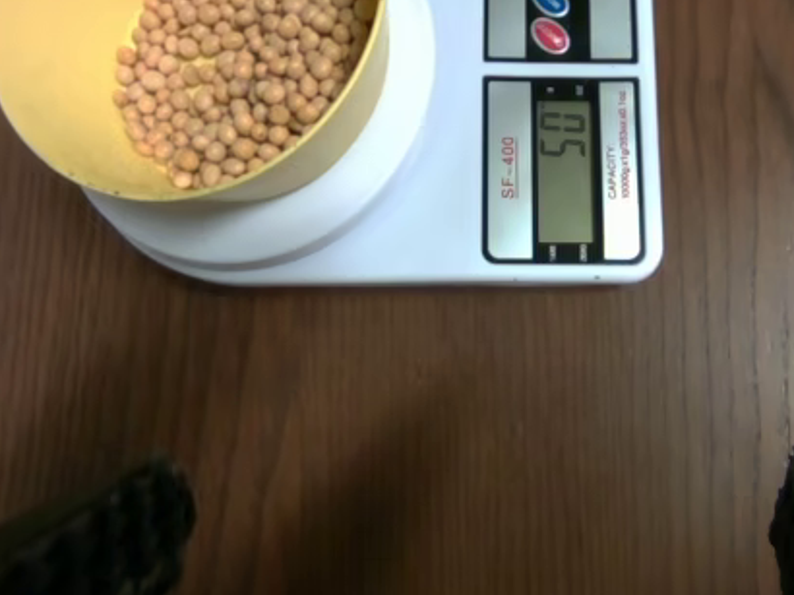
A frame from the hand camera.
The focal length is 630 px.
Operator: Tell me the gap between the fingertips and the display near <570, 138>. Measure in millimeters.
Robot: 151 mm
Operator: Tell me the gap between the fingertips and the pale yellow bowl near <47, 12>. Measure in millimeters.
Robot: 199 mm
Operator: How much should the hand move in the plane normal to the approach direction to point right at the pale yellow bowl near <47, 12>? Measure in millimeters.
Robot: 134 mm left; 60 mm up
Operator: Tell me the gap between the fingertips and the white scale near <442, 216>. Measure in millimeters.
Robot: 132 mm
